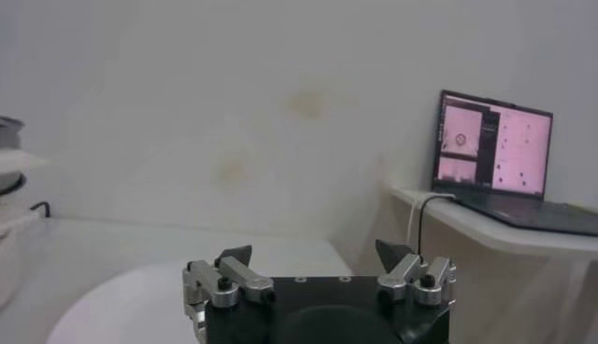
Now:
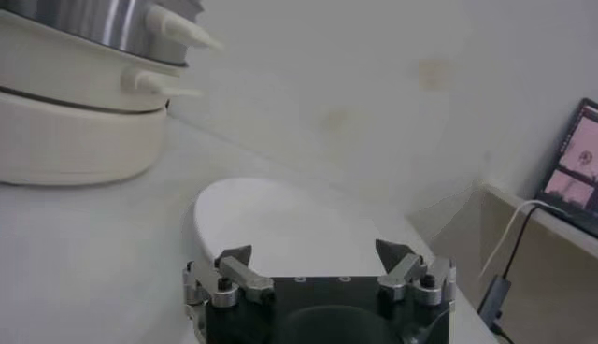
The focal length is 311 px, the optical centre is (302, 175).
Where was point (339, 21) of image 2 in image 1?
[201, 80]
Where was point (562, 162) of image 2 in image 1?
[443, 149]
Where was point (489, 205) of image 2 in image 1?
[398, 204]
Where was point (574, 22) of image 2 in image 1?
[409, 31]
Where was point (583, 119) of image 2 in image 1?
[448, 107]
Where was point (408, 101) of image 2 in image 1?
[292, 135]
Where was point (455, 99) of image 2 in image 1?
[334, 121]
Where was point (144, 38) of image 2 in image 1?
out of view
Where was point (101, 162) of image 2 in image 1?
out of view
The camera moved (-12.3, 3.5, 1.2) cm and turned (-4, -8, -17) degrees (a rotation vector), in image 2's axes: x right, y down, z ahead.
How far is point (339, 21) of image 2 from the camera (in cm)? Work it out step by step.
In image 1: (201, 80)
Lens distortion: small
With the camera's turn undone = (201, 80) rotated by (4, 8, 17) degrees = (279, 40)
Parallax in x = 279 - 339 = -60 px
Pixels from centre = 279 - 302 = -23 px
Depth = (focal length × move right - pixels from centre × move ahead) / parallax = (311 × (-12.3) - (-23) × 1.2) / (-60) = (-3825.3 - (-27.6)) / (-60) = -3797.7 / (-60) = 63.3 cm
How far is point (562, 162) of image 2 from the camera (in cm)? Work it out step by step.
In image 1: (443, 149)
Lens distortion: small
With the camera's turn undone = (443, 149) rotated by (4, 8, 17) degrees = (504, 177)
Parallax in x = 504 - 562 = -58 px
Pixels from centre = 504 - 302 = 202 px
Depth = (focal length × move right - pixels from centre × move ahead) / parallax = (311 × (-12.3) - 202 × 1.2) / (-58) = (-3825.3 - 242.4) / (-58) = -4067.7 / (-58) = 70.1 cm
